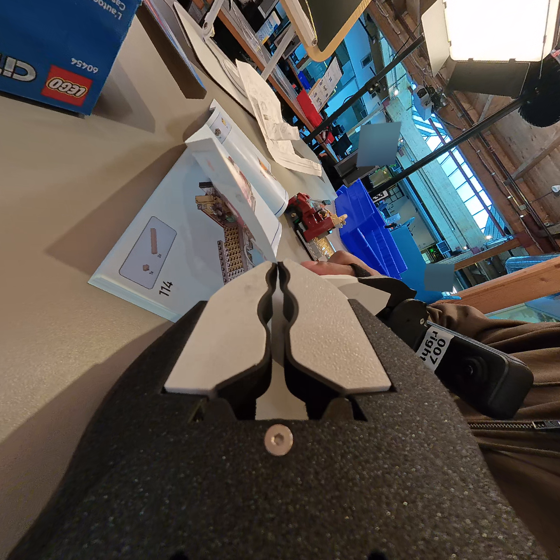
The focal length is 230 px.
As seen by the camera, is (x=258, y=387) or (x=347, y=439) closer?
(x=347, y=439)

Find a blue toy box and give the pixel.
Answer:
(54, 45)

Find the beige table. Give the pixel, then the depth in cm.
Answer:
[45,181], 11.9 cm

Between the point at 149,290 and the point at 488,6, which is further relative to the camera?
the point at 488,6

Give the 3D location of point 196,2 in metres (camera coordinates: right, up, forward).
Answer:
(-0.430, 1.430, 1.209)

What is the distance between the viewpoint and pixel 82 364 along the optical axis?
0.327 feet

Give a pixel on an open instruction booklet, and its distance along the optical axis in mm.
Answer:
(169, 230), 166 mm

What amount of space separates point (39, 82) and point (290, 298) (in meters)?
0.173

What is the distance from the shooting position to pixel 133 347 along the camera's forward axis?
4.65 inches

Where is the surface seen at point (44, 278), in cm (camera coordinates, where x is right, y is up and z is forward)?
(-10.3, 0.1, 10.2)

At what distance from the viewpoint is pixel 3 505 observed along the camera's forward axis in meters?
0.071

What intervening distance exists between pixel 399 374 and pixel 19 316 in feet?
0.452

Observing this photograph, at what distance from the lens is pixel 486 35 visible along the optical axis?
2.071 ft

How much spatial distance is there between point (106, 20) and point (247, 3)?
3.080 meters

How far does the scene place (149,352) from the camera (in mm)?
73

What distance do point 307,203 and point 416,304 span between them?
0.216m

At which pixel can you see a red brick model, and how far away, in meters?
[312,218], 0.364 meters

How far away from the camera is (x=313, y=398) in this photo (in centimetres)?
7.1

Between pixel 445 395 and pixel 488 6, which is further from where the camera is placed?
pixel 488 6

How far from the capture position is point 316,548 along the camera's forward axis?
37mm
